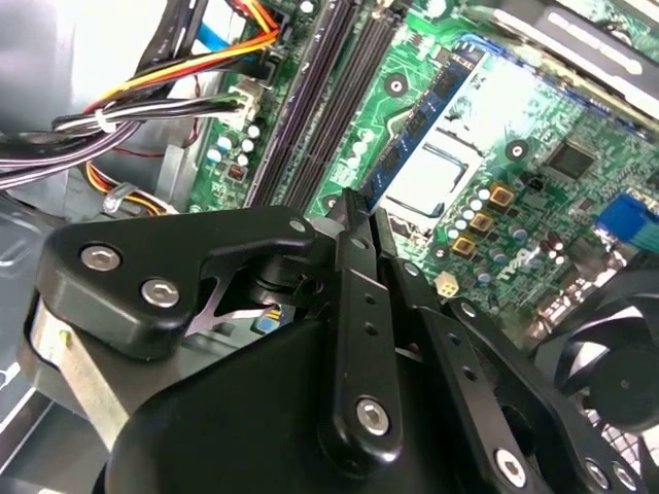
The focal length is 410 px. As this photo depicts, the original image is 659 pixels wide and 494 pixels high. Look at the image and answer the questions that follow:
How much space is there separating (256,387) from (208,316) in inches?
1.39

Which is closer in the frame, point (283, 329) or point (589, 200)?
point (283, 329)

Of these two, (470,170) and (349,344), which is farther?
(470,170)

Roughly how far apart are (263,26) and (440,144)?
4.19 inches

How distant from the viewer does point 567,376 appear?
0.703 feet

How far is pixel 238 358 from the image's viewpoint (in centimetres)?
7.3

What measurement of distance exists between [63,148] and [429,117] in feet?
0.504

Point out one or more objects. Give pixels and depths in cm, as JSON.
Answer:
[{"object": "ram", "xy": [424, 115], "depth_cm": 15.2}]

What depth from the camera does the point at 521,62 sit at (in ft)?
0.614

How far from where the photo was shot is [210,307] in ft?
0.326

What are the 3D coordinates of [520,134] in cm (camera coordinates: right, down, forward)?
(10.2, -5.8, 21.6)

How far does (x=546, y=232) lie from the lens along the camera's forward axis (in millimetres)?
246

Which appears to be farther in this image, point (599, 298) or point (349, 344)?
point (599, 298)

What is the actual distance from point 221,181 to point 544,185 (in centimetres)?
18.2

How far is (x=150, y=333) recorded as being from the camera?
68mm

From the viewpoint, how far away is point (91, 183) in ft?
0.696

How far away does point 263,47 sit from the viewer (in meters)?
0.181

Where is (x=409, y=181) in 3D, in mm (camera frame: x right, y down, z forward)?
(45, -35, 228)
